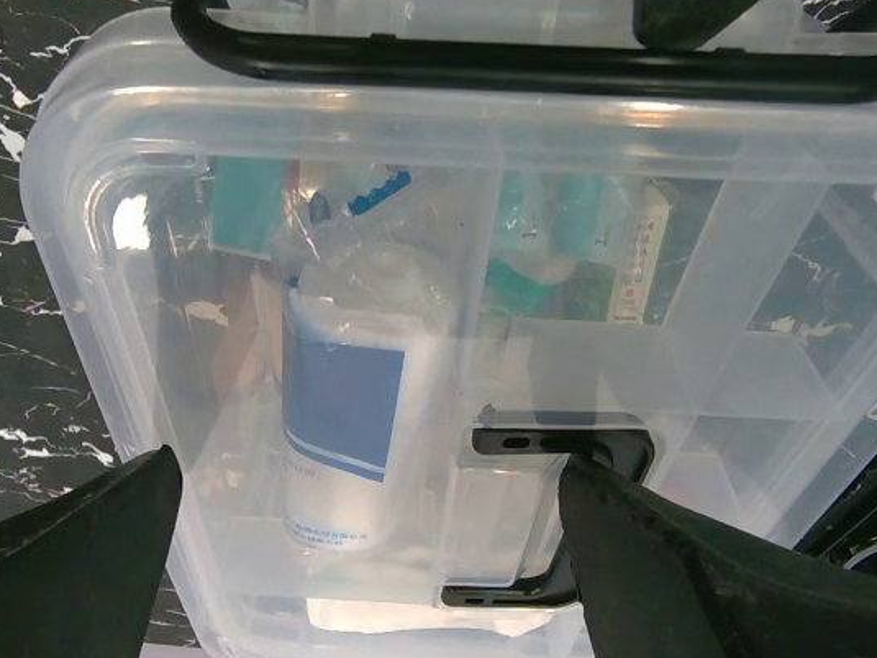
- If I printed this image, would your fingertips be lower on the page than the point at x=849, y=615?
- No.
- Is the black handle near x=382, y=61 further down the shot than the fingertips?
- No.
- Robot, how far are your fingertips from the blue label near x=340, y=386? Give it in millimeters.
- 28 millimeters.
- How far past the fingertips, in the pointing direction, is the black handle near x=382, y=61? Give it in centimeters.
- 1 centimeter.
